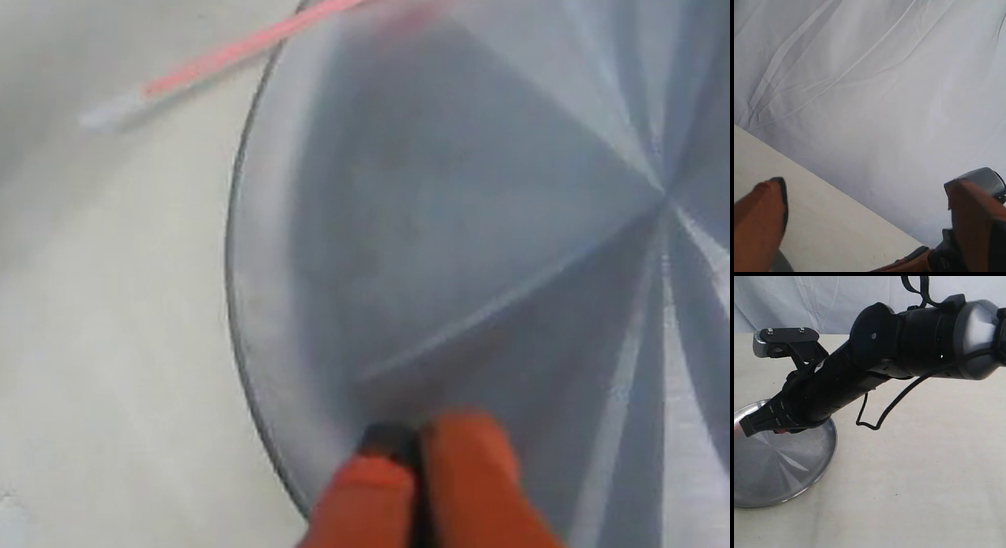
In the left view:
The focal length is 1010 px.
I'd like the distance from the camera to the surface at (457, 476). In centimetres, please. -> Around 9.9 cm.
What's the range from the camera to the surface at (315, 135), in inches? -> About 12.4 in.
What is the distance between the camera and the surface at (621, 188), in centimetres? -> The camera is 27.8 cm from the surface at (621, 188).
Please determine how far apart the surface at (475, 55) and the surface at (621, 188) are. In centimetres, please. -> roughly 6.4 cm
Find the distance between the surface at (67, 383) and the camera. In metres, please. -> 0.347 m or so.
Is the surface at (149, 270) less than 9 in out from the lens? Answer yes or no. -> no
